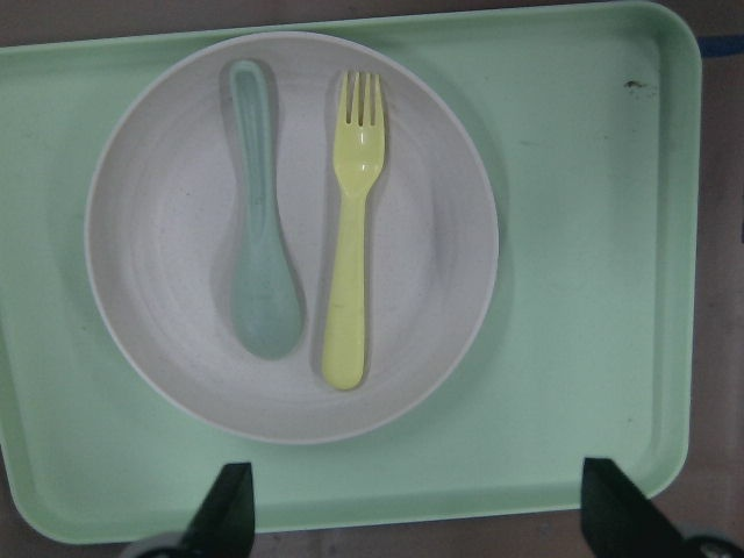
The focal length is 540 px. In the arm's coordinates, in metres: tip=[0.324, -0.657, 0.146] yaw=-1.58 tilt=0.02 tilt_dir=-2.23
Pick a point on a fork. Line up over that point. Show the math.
Fork: at (360, 121)
Where the gripper would land: (393, 356)
Error right in the picture ≈ -0.015 m
Error up in the picture ≈ 0.124 m
Picture right, in the arm's axes = (cos(yaw), sin(yaw)) = (cos(-1.58), sin(-1.58)) = (-0.009, -1.000)
Picture up, in the arm's axes = (-sin(yaw), cos(yaw)) = (1.000, -0.009)
Move = error right × picture right + error up × picture up = -0.015 × (-0.009, -1.000) + 0.124 × (1.000, -0.009) = (0.124, 0.014) m
Target = tip + move = (0.324, -0.657) + (0.124, 0.014) = (0.448, -0.643) m
Length of the move = √(0.124² + 0.014²) = 0.125 m
Lined up before moving (within 0.02 m)? 0.125 ≥ 0.02, so no
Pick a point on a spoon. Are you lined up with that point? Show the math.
Spoon: at (267, 314)
Where the gripper would land: (393, 356)
Error right in the picture ≈ -0.067 m
Error up in the picture ≈ 0.025 m
Picture right, in the arm's axes = (cos(yaw), sin(yaw)) = (cos(-1.58), sin(-1.58)) = (-0.009, -1.000)
Picture up, in the arm's axes = (-sin(yaw), cos(yaw)) = (1.000, -0.009)
Move = error right × picture right + error up × picture up = -0.067 × (-0.009, -1.000) + 0.025 × (1.000, -0.009) = (0.026, 0.067) m
Target = tip + move = (0.324, -0.657) + (0.026, 0.067) = (0.350, -0.590) m
Length of the move = √(0.026² + 0.067²) = 0.072 m
Lined up (within 0.02 m)? 0.072 ≥ 0.02, so no
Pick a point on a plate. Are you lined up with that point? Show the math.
Plate: at (164, 214)
Where the gripper would land: (393, 356)
Error right in the picture ≈ -0.118 m
Error up in the picture ≈ 0.080 m
Picture right, in the arm's axes = (cos(yaw), sin(yaw)) = (cos(-1.58), sin(-1.58)) = (-0.009, -1.000)
Picture up, in the arm's axes = (-sin(yaw), cos(yaw)) = (1.000, -0.009)
Move = error right × picture right + error up × picture up = -0.118 × (-0.009, -1.000) + 0.080 × (1.000, -0.009) = (0.081, 0.117) m
Target = tip + move = (0.324, -0.657) + (0.081, 0.117) = (0.405, -0.540) m
Length of the move = √(0.081² + 0.117²) = 0.142 m
Lined up (within 0.02 m)? 0.142 ≥ 0.02, so no
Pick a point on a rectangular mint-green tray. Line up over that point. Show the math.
Rectangular mint-green tray: at (574, 99)
Where the gripper would land: (393, 356)
Error right in the picture ≈ 0.095 m
Error up in the picture ≈ 0.134 m
Picture right, in the arm's axes = (cos(yaw), sin(yaw)) = (cos(-1.58), sin(-1.58)) = (-0.009, -1.000)
Picture up, in the arm's axes = (-sin(yaw), cos(yaw)) = (1.000, -0.009)
Move = error right × picture right + error up × picture up = 0.095 × (-0.009, -1.000) + 0.134 × (1.000, -0.009) = (0.133, -0.096) m
Target = tip + move = (0.324, -0.657) + (0.133, -0.096) = (0.457, -0.753) m
Length of the move = √(0.133² + (-0.096)²) = 0.164 m
Lined up before moving (within 0.02 m)? 0.164 ≥ 0.02, so no
